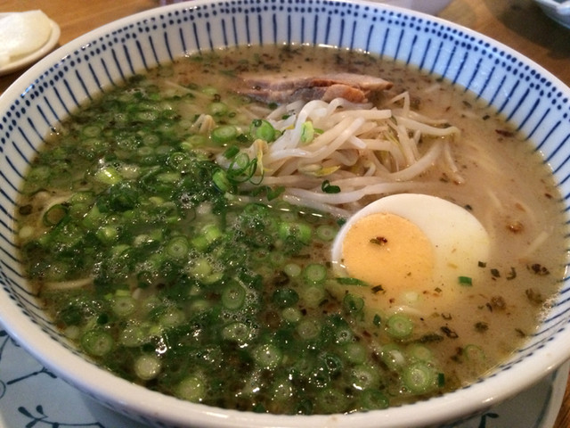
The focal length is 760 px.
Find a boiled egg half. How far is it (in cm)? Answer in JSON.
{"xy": [411, 252], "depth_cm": 25.0}
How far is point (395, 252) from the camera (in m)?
0.250
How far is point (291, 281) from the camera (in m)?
0.247
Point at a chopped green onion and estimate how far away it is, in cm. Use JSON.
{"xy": [419, 378], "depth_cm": 22.2}
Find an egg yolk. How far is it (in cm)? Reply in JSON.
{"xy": [388, 255], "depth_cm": 24.9}
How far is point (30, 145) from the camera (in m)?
0.271
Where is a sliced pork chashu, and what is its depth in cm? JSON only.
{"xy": [314, 87], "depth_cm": 30.2}
